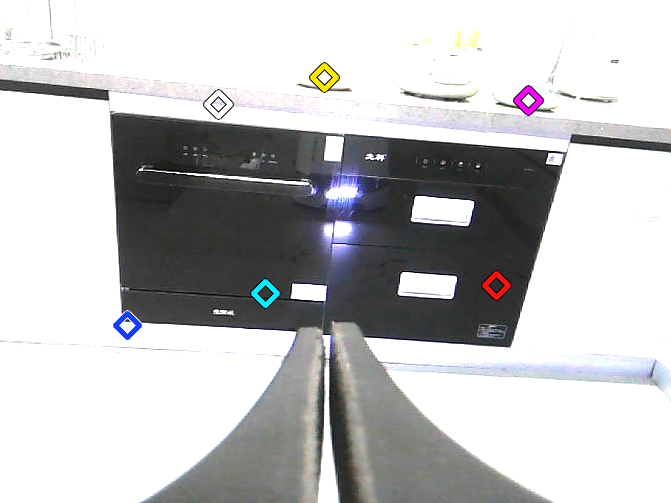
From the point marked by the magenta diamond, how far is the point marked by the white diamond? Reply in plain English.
I'd say 0.80 m.

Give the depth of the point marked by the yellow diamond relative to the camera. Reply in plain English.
I'd estimate 1.50 m.

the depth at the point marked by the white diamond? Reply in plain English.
1.29 m or so.

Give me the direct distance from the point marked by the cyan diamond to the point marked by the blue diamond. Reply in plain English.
Around 0.42 m, point to point.

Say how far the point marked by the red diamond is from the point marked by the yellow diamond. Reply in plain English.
Around 0.78 m, point to point.

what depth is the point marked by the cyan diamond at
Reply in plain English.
1.51 m.

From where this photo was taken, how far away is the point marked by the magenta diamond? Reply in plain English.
Around 1.37 m.

